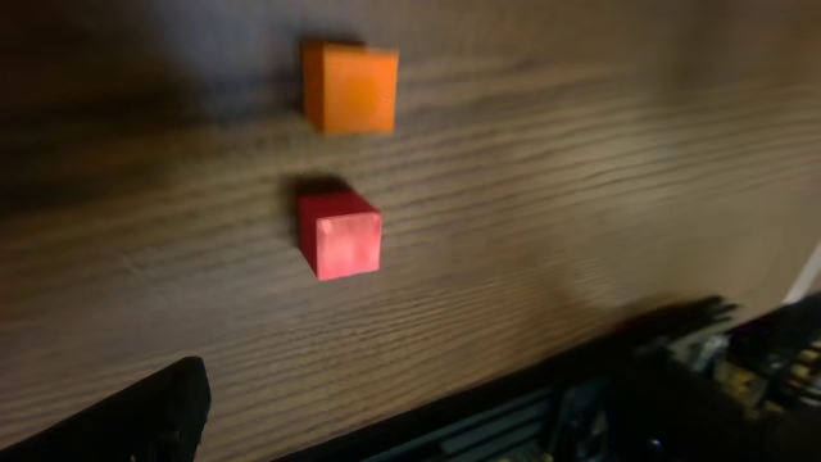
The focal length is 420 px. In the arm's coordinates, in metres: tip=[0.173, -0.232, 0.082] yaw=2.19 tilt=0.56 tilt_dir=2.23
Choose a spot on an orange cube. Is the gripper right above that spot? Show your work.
Orange cube: at (349, 85)
Going straight down, the gripper lands at: (308, 254)
Gap right in the image: about 0.019 m
Gap up in the image: about 0.059 m
Image right, in the arm's axes = (cos(yaw), sin(yaw)) = (cos(2.19), sin(2.19)) = (-0.580, 0.814)
Image up, in the arm's axes = (-sin(yaw), cos(yaw)) = (-0.814, -0.580)
Move = gap right * image right + gap up * image up = 0.019 * (-0.580, 0.814) + 0.059 * (-0.814, -0.580) = (-0.059, -0.019) m
Goal = tip + move = (0.173, -0.232) + (-0.059, -0.019) = (0.114, -0.251) m
Length of the move = sqrt((-0.059)^2 + (-0.019)^2) = 0.062 m
Lined up (within 0.02 m)? 0.062 >= 0.02, so no
